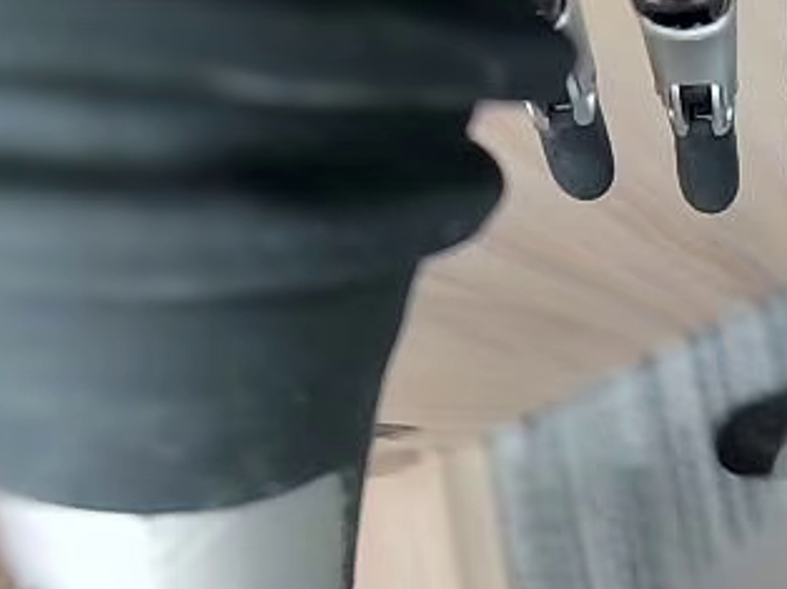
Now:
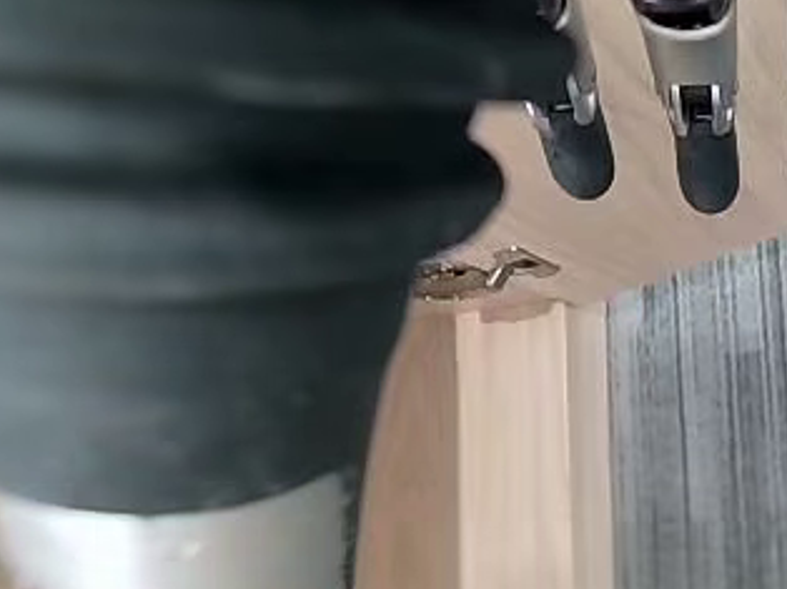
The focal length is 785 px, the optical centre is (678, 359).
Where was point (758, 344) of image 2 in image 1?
[646, 457]
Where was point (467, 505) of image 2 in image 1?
out of view
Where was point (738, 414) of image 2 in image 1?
[635, 533]
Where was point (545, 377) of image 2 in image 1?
[427, 527]
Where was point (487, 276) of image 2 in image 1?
hidden
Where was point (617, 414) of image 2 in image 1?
[513, 548]
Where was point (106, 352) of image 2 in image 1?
on the gripper
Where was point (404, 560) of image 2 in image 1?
out of view
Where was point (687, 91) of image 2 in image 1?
on the gripper
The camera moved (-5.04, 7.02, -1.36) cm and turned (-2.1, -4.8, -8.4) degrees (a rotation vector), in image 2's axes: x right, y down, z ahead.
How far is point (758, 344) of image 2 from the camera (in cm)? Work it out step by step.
In image 1: (646, 457)
Lens distortion: small
Without the rotation = (646, 457) rotated by (2.1, 4.8, 8.4) degrees = (700, 427)
Disparity in y = 427 - 344 = 83 px
Pixels from centre = 427 - 359 = 68 px
Depth = (focal length * move down - pixels from centre * move ahead) / disparity = (785 * 7.02 - 68 * (-1.36)) / 83 = (5510.7 - (-92.48)) / 83 = 5603.18 / 83 = 67.5 cm
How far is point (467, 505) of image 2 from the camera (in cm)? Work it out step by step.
In image 1: out of view, so can't triangulate
Estimated depth: about 68.2 cm
